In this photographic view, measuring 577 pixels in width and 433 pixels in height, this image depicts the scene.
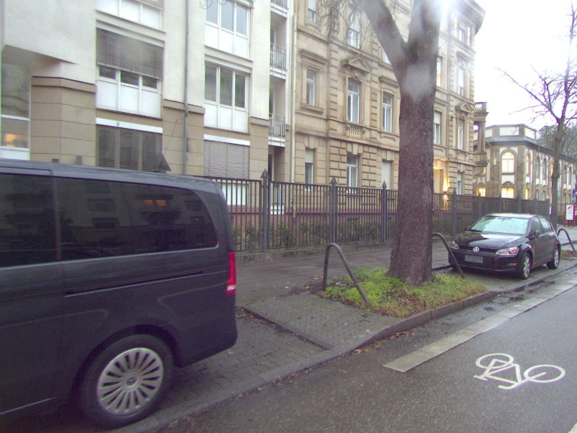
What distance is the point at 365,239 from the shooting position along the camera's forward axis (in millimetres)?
13386

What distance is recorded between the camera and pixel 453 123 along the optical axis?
27.8 meters

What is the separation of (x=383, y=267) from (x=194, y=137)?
31.7ft

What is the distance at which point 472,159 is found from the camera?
98.2 feet

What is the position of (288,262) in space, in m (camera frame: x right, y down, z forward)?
(0.03, 1.07, 9.70)

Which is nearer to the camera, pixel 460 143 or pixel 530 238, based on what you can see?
pixel 530 238

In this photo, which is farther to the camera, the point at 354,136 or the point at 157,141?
the point at 354,136

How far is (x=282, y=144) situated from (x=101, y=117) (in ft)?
24.5

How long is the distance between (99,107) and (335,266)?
30.0 ft

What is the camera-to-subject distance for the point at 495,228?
31.8 ft

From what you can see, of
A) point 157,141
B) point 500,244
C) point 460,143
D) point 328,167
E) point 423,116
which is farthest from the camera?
point 460,143

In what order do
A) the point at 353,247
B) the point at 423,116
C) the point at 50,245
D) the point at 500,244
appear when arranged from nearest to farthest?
the point at 50,245 < the point at 423,116 < the point at 500,244 < the point at 353,247

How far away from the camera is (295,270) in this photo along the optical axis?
8.62m

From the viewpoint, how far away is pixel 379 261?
1011 centimetres

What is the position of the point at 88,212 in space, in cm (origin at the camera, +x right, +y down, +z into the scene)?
(-136, -3, 282)

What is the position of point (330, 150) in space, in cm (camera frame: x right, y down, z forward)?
(213, -320, 1975)

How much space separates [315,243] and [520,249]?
6.52 metres

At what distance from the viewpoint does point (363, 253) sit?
38.2 ft

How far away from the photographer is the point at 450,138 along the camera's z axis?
27.7 meters

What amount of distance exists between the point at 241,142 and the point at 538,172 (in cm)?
3689

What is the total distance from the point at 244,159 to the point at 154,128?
383cm

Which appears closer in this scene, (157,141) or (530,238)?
(530,238)

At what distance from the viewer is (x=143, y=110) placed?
1410 cm
